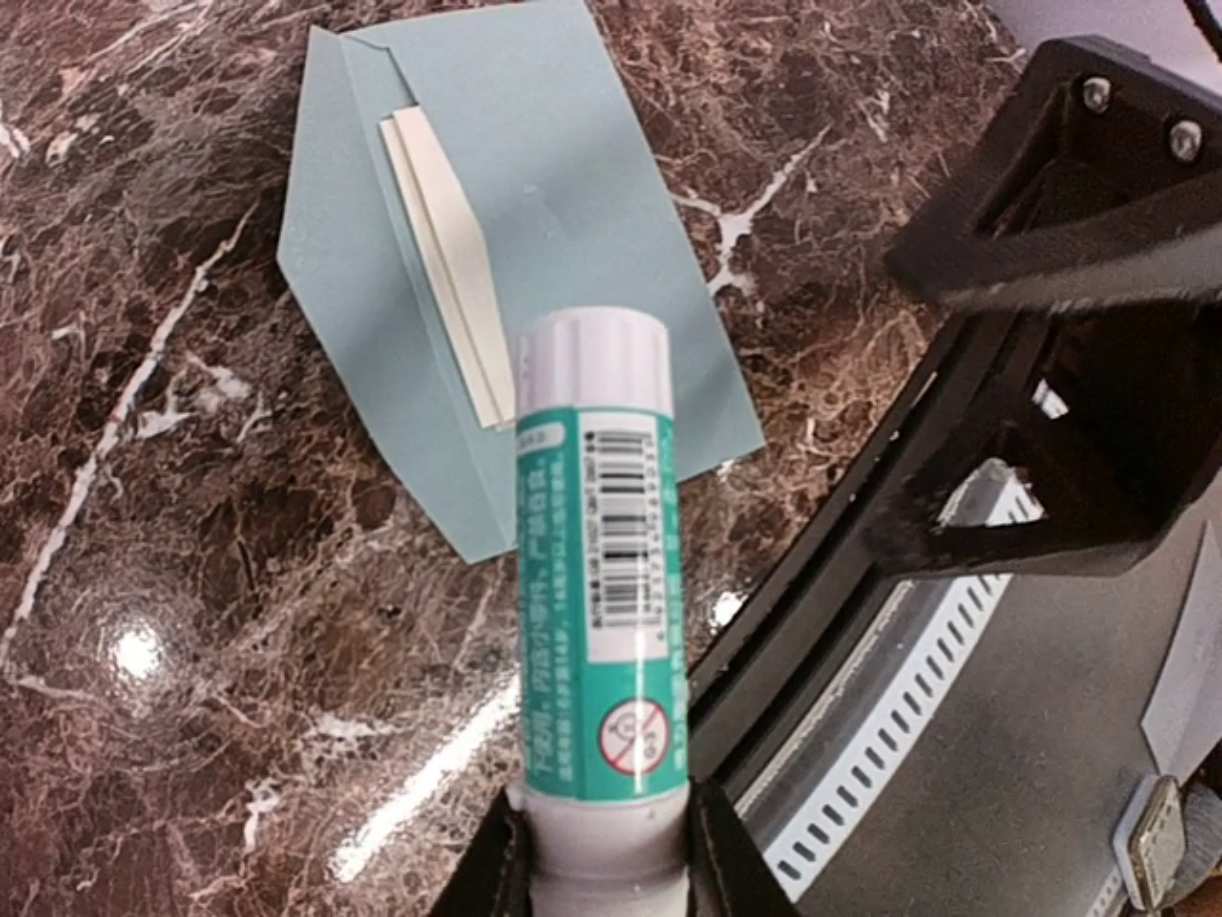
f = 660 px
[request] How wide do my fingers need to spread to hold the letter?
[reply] Around 2.3 cm.
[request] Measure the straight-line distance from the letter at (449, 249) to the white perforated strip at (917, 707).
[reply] Around 29.1 cm.
